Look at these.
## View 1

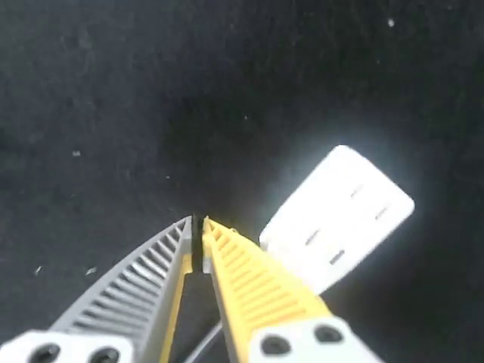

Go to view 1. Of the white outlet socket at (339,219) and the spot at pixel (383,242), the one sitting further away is the spot at pixel (383,242).
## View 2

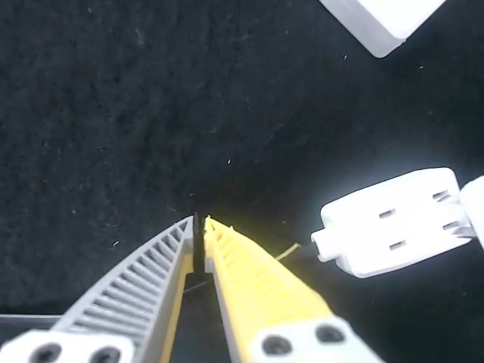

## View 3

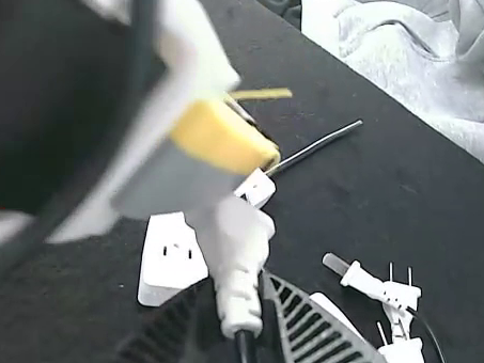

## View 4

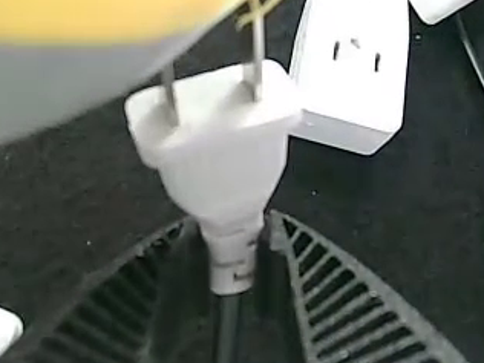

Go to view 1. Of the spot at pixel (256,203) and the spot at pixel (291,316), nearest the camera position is the spot at pixel (291,316).
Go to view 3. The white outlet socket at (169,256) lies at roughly 21 centimeters from the camera.
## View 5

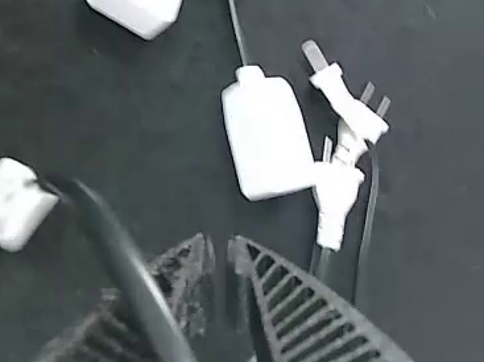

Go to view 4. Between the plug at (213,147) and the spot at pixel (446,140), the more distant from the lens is the spot at pixel (446,140).
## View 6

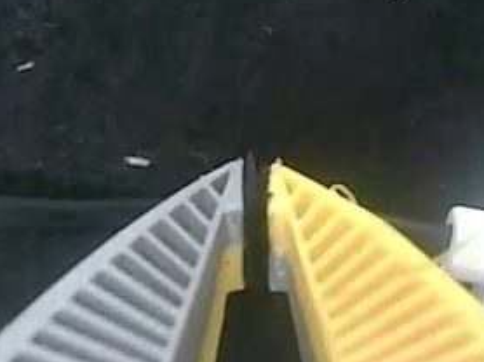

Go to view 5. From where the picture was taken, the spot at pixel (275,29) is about 28 centimeters away.
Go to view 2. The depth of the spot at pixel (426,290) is 14 centimeters.
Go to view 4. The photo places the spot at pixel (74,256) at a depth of 17 centimeters.
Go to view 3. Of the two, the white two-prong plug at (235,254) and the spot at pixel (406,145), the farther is the spot at pixel (406,145).
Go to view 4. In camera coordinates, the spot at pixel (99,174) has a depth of 18 centimeters.
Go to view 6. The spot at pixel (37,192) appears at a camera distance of 12 centimeters.
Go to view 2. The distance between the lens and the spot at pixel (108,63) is 13 centimeters.
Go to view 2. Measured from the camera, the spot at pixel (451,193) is 12 centimeters away.
